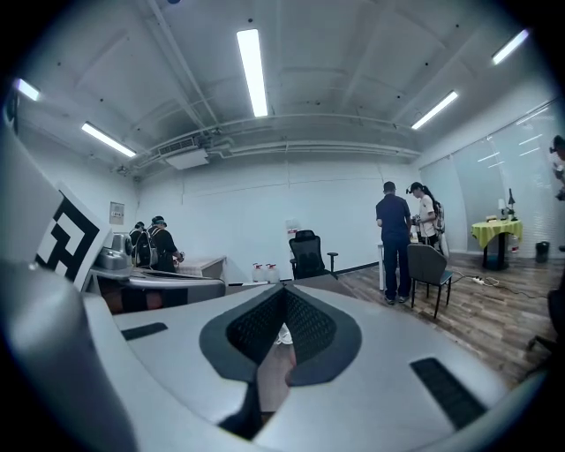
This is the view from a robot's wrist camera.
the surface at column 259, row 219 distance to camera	296 cm
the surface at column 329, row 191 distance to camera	305 cm
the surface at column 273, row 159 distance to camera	312 cm
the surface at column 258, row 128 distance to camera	252 cm
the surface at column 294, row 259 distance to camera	186 cm
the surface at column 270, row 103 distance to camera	199 cm
